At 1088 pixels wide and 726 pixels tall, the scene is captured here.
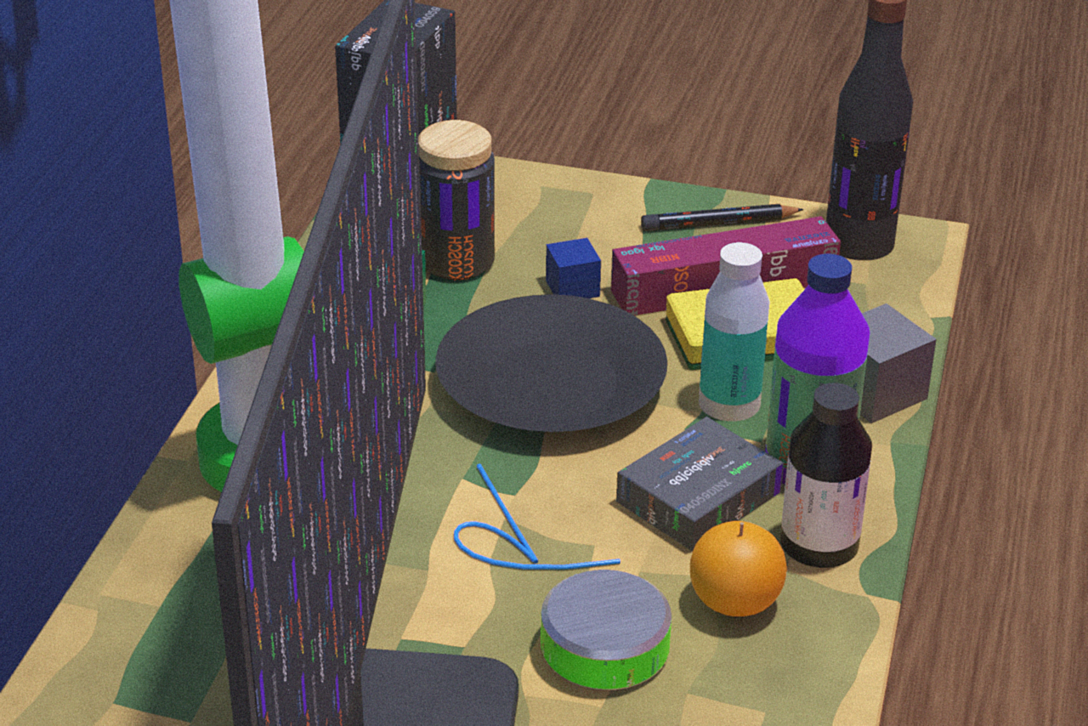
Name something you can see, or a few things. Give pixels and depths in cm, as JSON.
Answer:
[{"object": "bottle", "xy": [815, 349], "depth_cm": 143.9}, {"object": "block", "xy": [895, 364], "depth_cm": 155.4}]

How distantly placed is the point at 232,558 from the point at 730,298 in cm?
74.1

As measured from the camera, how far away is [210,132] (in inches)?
53.10

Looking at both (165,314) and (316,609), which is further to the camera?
(165,314)

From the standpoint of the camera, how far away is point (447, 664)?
134.9 centimetres

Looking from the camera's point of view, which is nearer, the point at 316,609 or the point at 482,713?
the point at 316,609

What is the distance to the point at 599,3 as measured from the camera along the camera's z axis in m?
3.751

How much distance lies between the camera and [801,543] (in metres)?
1.437

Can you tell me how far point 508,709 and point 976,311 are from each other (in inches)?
71.00

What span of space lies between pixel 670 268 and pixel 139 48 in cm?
55.5

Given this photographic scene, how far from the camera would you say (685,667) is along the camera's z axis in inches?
53.67

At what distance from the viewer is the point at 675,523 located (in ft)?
4.775

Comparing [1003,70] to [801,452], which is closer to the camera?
[801,452]

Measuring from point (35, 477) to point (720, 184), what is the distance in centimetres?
164.9

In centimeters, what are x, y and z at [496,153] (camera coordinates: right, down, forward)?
(-7.5, -33.4, 332.2)

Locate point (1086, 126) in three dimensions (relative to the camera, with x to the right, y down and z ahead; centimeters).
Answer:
(88.8, -38.7, 341.1)

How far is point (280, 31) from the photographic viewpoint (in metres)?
3.653

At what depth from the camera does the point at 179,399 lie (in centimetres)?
211.9
